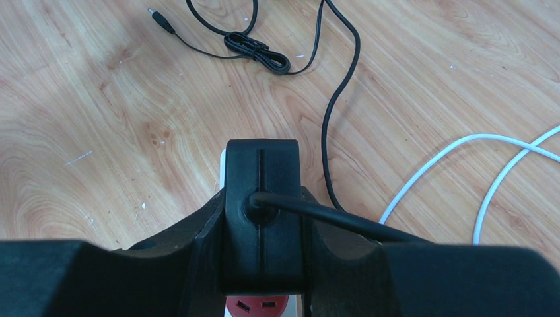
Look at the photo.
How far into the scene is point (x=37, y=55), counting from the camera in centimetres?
26.0
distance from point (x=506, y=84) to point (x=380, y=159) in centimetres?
12.1
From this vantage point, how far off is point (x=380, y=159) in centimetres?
21.2
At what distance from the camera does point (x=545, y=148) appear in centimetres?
20.7
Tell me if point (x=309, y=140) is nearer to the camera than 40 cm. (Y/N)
Y
